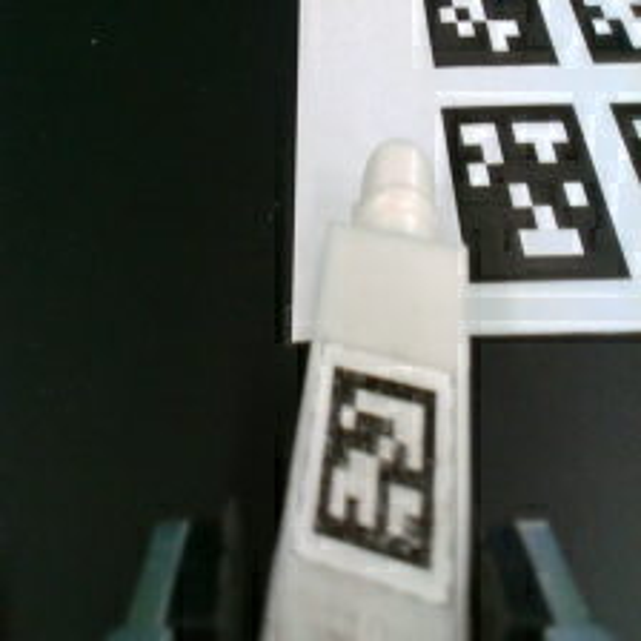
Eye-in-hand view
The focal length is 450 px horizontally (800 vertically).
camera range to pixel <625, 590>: 10 centimeters
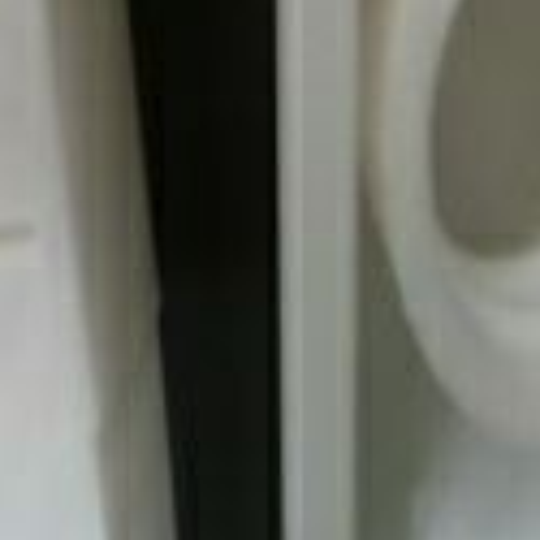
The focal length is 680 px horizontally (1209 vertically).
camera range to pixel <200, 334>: 12 centimeters
